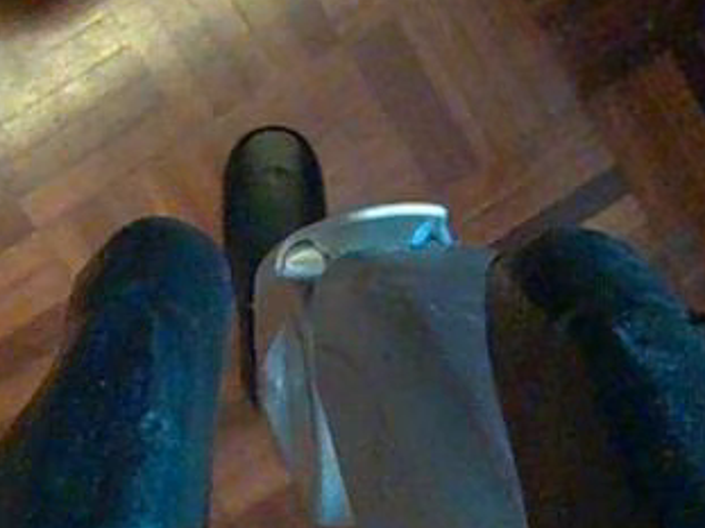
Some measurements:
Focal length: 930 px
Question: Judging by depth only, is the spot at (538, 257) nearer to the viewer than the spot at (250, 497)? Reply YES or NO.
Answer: YES.

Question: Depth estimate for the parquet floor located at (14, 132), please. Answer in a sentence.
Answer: It's 61.5 centimetres away.

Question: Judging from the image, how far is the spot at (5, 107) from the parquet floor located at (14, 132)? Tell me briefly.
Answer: About 1.8 centimetres.

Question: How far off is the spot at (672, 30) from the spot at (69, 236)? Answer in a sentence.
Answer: I'd say 45.3 centimetres.

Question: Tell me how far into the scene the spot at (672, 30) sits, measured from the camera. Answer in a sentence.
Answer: Its depth is about 66.4 centimetres.

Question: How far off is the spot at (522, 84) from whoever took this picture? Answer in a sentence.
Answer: The camera is 65.5 centimetres from the spot at (522, 84).

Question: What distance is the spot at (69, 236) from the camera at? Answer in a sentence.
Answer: That's 62.9 centimetres.

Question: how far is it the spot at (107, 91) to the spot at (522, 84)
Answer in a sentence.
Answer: The distance is about 29.1 centimetres.

